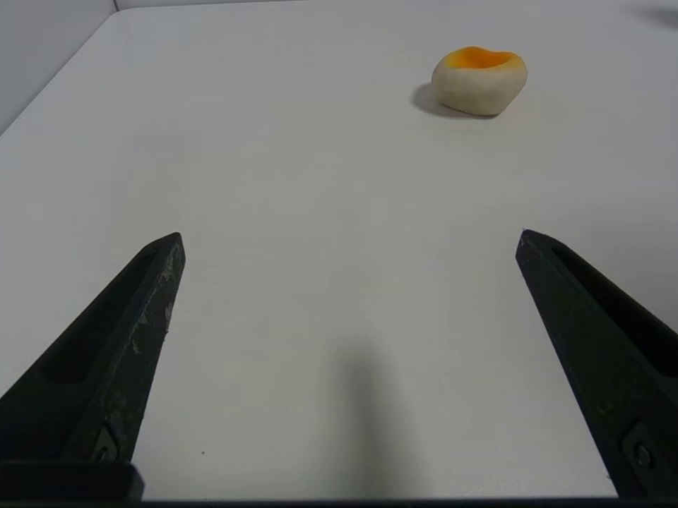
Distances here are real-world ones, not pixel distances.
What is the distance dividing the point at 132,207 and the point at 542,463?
0.970 ft

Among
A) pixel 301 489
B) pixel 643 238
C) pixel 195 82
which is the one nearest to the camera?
pixel 301 489

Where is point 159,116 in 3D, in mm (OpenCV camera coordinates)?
(-167, -128, 412)

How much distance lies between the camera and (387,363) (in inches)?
9.40

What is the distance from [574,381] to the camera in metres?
0.116

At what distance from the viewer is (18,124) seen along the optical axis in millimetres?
404

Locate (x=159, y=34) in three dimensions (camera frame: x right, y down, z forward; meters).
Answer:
(-0.223, -0.273, 0.548)

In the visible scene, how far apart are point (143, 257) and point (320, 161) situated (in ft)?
0.817

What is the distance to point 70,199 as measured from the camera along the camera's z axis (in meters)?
0.330

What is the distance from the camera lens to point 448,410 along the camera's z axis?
22.2 centimetres

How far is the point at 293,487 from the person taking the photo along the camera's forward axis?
0.199m

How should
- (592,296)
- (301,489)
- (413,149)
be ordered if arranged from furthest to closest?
(413,149), (301,489), (592,296)

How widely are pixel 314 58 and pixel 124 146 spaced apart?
22.5 centimetres

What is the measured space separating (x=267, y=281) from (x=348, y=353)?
69 mm

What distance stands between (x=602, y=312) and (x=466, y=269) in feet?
0.577

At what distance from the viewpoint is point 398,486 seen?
0.655ft

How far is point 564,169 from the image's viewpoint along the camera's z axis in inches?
13.54

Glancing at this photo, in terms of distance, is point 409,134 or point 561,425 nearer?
point 561,425

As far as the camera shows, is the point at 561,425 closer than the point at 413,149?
Yes

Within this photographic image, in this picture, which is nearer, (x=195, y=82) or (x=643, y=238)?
(x=643, y=238)

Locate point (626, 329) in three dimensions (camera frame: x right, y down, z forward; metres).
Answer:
(0.063, 0.016, 0.103)

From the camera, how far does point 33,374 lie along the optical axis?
0.086 metres

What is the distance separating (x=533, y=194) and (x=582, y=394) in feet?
0.788
